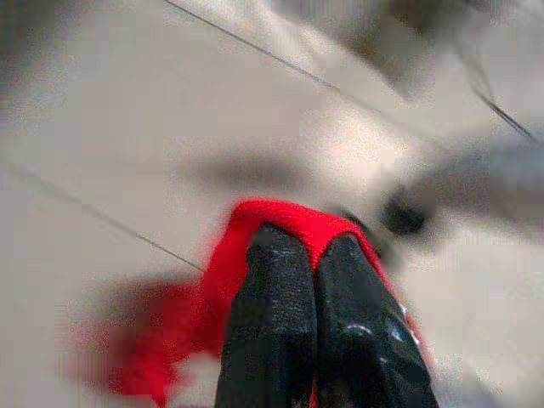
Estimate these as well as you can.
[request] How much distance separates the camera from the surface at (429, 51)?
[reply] around 0.934 metres
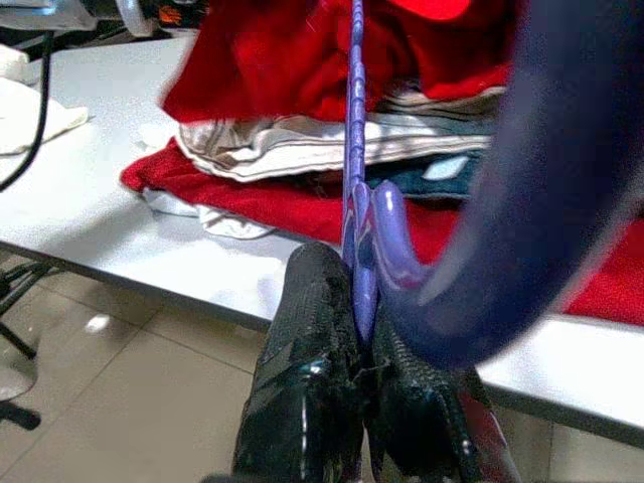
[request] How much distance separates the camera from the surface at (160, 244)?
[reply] around 0.316 metres
